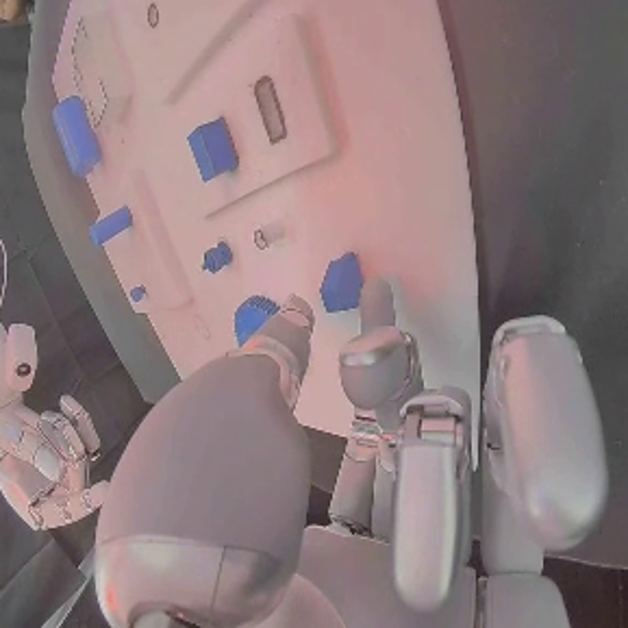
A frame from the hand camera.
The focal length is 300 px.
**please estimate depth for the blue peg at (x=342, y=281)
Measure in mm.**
131

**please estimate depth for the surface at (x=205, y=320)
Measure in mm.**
259

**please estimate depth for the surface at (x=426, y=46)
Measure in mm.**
86

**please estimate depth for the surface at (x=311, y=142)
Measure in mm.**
120

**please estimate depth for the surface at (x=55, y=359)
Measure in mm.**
774

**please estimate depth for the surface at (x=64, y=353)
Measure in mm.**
804

